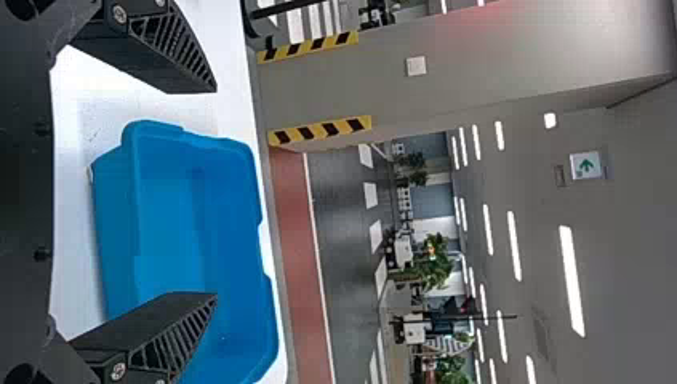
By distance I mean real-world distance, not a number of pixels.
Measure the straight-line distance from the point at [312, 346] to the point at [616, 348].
9.5 ft

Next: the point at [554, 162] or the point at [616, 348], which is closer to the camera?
The point at [616, 348]

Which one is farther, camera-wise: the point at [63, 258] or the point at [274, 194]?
The point at [274, 194]

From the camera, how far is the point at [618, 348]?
10.7 ft

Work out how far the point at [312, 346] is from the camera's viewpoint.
10.2 ft

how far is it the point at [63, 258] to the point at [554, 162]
15.4 ft

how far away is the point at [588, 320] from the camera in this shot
12.4 ft

